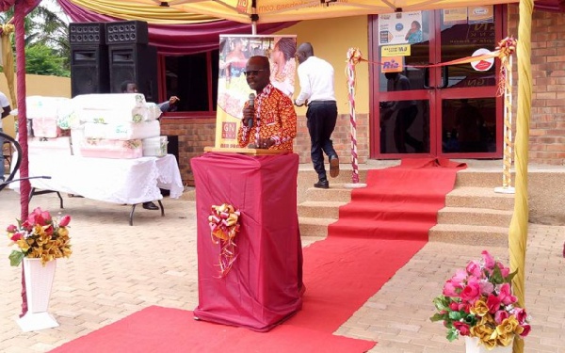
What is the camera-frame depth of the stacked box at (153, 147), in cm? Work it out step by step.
Edges: (142, 142), (168, 142)
True size across the view ≈ 32.4 cm
Apparent size = 168 - 142 = 26 px
Focal length ≈ 640 px
Depth = focal length · true size / apparent size = 640 · 32.4 / 26 = 797.5 cm
